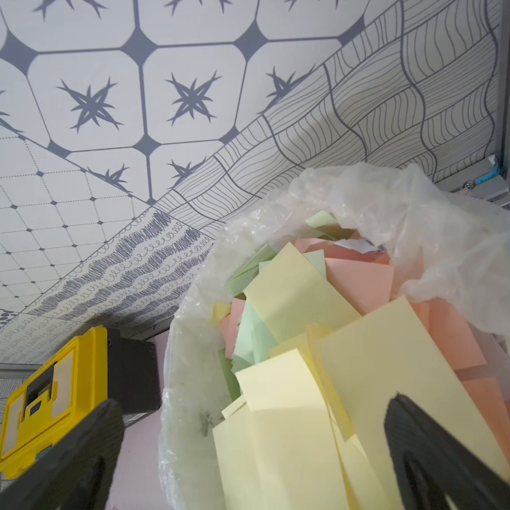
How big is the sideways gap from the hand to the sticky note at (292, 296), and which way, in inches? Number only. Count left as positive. -1.1
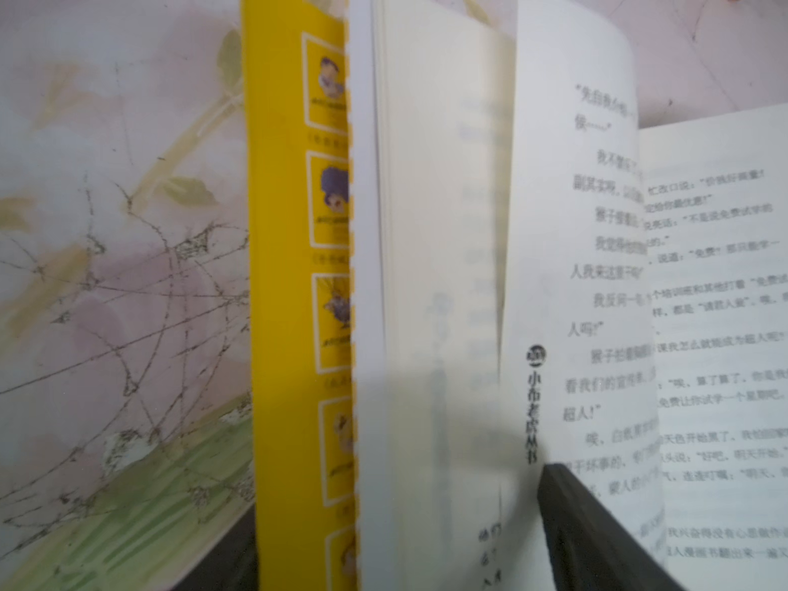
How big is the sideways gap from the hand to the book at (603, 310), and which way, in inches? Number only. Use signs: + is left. -2.1
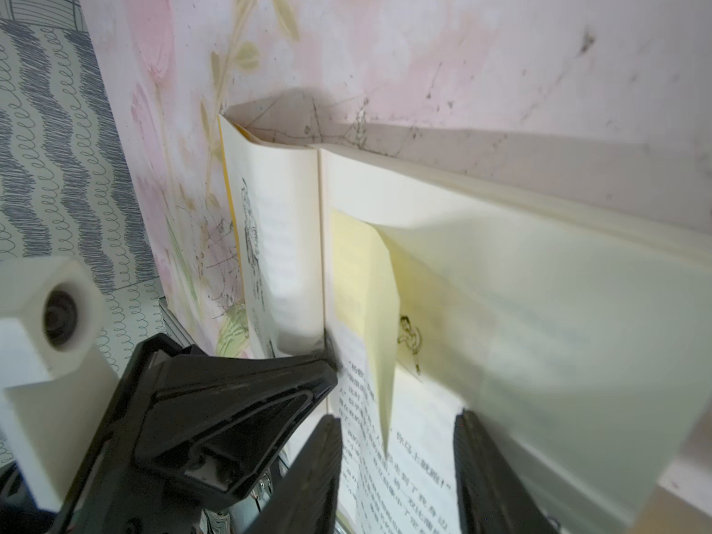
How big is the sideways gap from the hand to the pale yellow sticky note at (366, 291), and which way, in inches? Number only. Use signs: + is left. 0.5
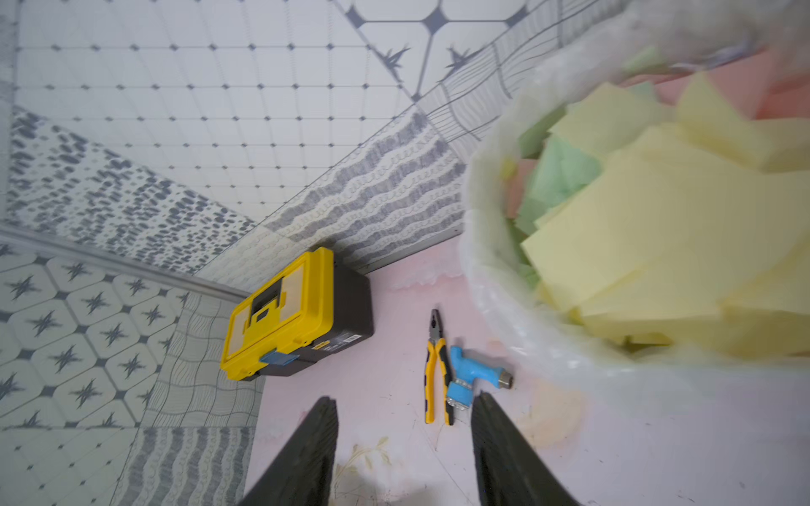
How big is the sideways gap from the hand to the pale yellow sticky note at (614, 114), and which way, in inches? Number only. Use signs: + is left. -5.7
